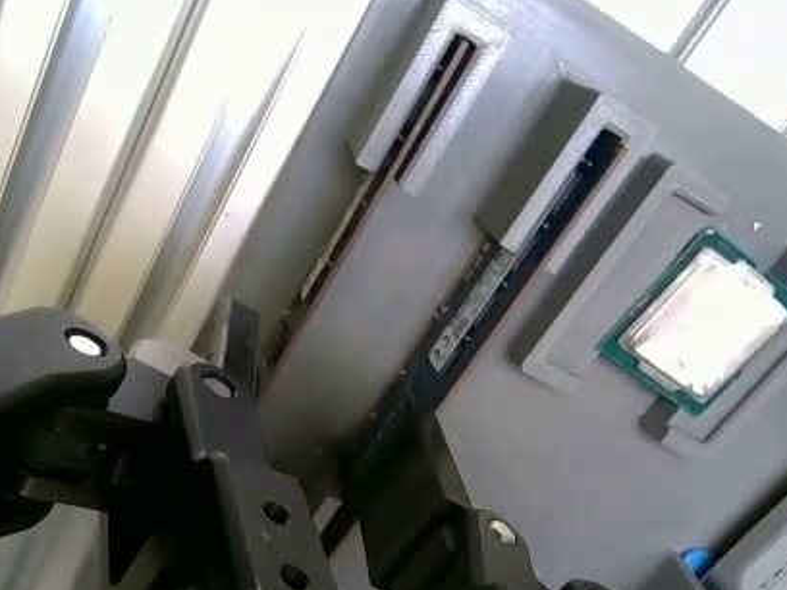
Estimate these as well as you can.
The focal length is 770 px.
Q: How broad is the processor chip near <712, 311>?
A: 1.4 inches, roughly.
